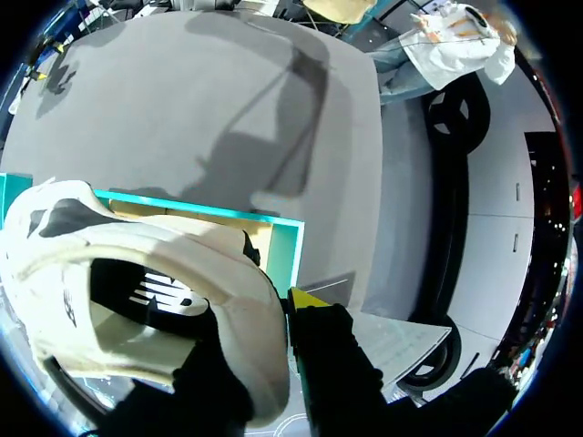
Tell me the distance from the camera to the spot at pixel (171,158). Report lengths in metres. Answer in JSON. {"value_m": 0.31}
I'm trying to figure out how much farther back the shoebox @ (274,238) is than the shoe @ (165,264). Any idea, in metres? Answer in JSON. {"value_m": 0.28}
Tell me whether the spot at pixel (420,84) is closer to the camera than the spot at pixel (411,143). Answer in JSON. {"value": true}
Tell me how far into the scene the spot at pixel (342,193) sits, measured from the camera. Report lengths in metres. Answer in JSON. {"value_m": 0.43}
